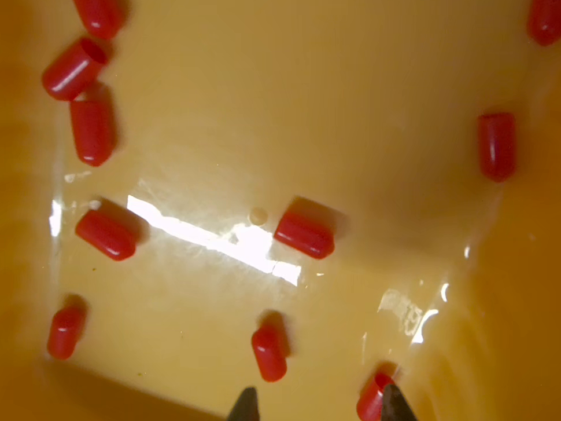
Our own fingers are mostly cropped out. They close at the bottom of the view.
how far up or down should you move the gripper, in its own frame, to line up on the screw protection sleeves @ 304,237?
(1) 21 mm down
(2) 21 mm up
(2) 21 mm up
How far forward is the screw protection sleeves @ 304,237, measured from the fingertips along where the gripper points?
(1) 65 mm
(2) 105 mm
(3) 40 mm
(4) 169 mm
(3) 40 mm
